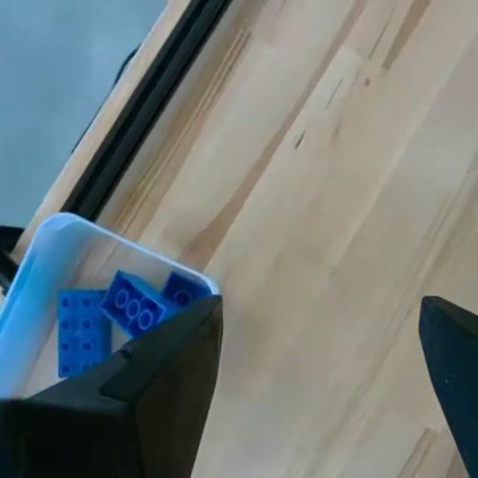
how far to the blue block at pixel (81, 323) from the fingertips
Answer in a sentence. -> The blue block at pixel (81, 323) is located 26.6 cm from the end effector's fingertips.
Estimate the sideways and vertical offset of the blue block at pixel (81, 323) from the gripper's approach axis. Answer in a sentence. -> Aligning the claw with the blue block at pixel (81, 323) in the gripper's own frame takes 16.4 cm to the left and 10.8 cm down.
